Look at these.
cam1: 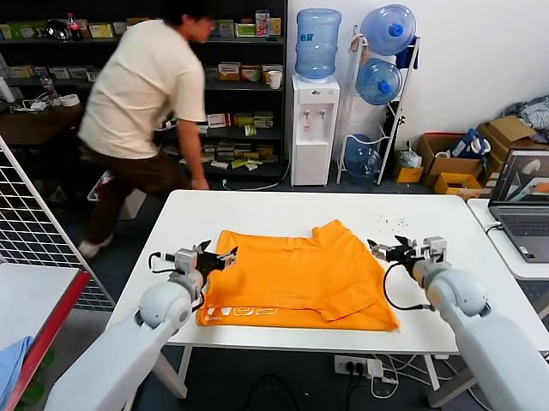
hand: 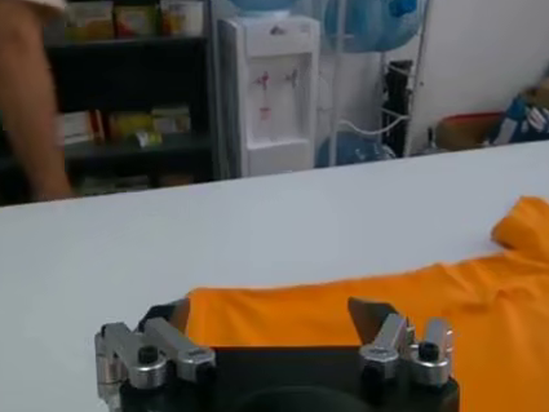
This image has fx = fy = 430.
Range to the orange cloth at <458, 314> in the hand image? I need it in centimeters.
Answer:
The camera's distance to the orange cloth at <458, 314> in the hand image comes out to 36.1 cm.
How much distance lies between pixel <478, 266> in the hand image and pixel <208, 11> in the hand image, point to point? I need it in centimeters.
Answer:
The straight-line distance between pixel <478, 266> in the hand image and pixel <208, 11> in the hand image is 131.7 cm.
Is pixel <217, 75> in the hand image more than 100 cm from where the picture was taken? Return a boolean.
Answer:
True
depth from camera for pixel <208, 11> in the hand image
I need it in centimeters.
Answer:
Pixel <208, 11> in the hand image sits 143.2 cm from the camera.
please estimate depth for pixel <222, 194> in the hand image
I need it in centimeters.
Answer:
The distance between the lens and pixel <222, 194> in the hand image is 54.6 cm.
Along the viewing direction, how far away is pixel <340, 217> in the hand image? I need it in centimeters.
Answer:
The camera's distance to pixel <340, 217> in the hand image comes out to 49.5 cm.
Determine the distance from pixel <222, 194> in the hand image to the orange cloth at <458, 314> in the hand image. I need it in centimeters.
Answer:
The segment joining pixel <222, 194> in the hand image and the orange cloth at <458, 314> in the hand image has a length of 30.7 cm.
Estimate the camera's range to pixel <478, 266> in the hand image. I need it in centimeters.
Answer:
The image puts pixel <478, 266> in the hand image at a depth of 41.4 cm.
